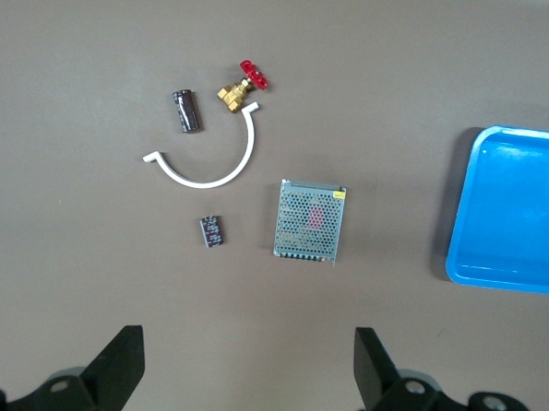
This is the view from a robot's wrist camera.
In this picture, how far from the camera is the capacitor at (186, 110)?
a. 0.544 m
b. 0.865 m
a. 0.544 m
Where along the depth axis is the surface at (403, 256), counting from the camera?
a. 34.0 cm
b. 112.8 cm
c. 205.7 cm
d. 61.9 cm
d. 61.9 cm
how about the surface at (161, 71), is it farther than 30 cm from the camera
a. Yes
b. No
a. Yes
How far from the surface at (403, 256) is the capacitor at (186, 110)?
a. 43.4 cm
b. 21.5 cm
a. 43.4 cm
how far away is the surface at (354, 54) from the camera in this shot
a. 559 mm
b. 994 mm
a. 559 mm
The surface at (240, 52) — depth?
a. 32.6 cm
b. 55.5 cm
b. 55.5 cm
